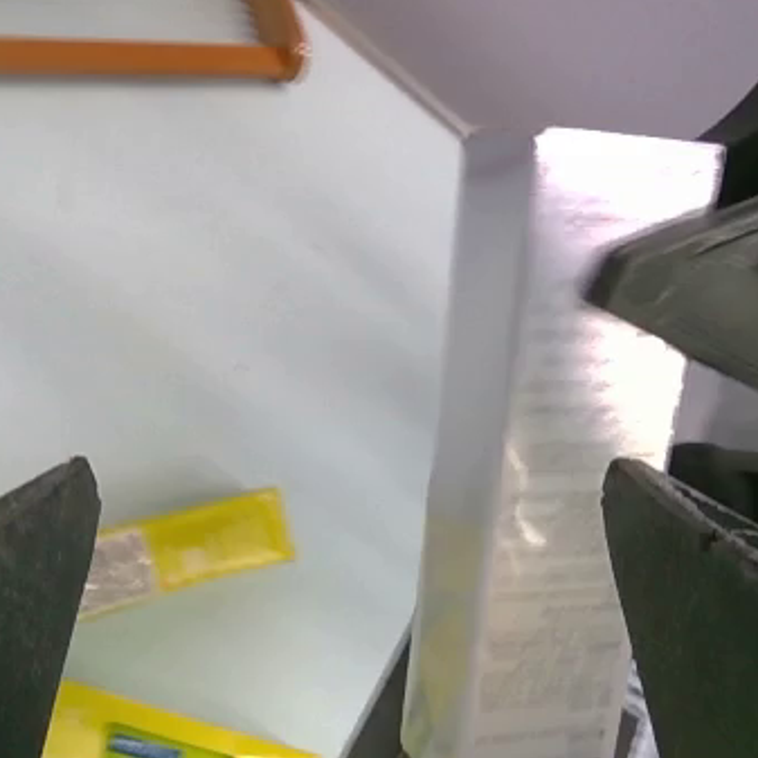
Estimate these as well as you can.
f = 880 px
(1) To tow the yellow carton at pixel x=120, y=747 toward the nearer side edge of the picture, do you pull it left?
Solution: Yes
(2) Which direction, right or left, would you tug the yellow carton at pixel x=120, y=747 to get it nearer the middle of the image?
Solution: Right
